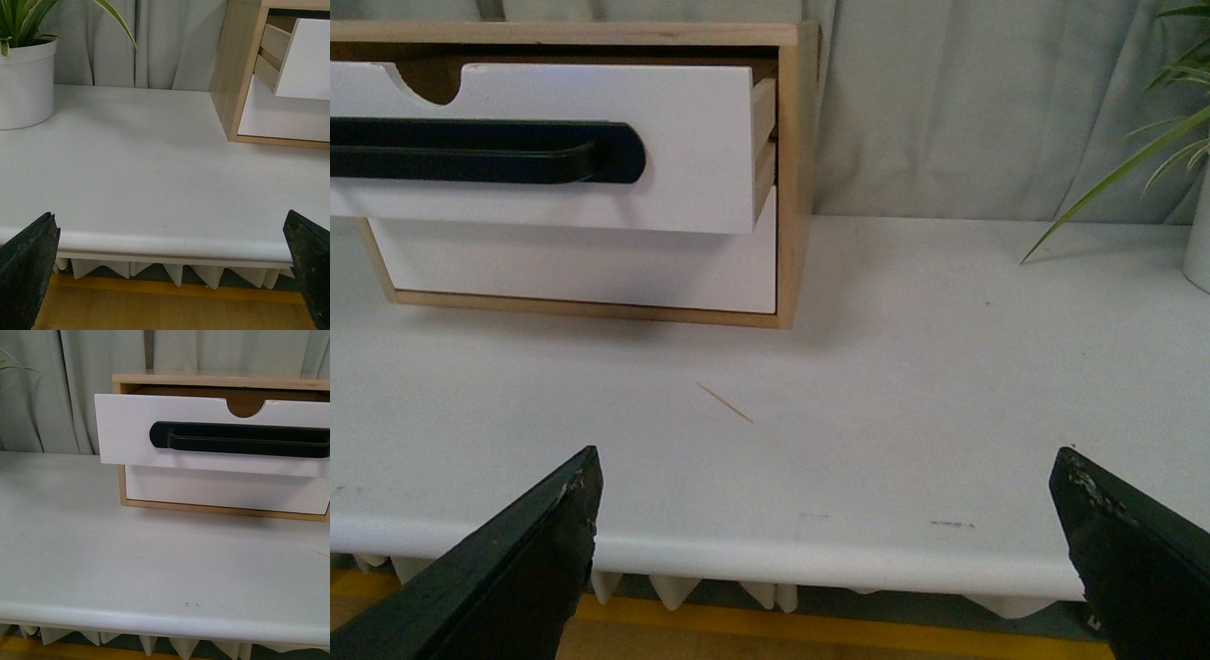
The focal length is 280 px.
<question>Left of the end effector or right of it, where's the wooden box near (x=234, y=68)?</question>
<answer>right</answer>
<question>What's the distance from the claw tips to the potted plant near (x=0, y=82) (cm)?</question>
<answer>41.5</answer>
